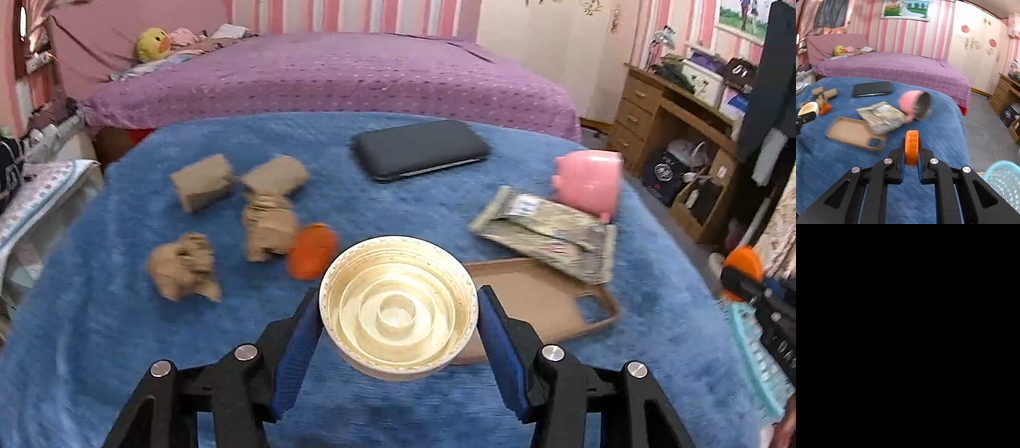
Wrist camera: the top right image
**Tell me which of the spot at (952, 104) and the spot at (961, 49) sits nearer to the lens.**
spot at (952, 104)

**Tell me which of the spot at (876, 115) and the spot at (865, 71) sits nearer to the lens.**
spot at (876, 115)

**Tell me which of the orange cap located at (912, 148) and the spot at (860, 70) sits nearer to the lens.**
orange cap located at (912, 148)

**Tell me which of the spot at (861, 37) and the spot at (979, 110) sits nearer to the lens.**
spot at (979, 110)

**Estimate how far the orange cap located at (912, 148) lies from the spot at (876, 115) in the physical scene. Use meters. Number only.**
0.195

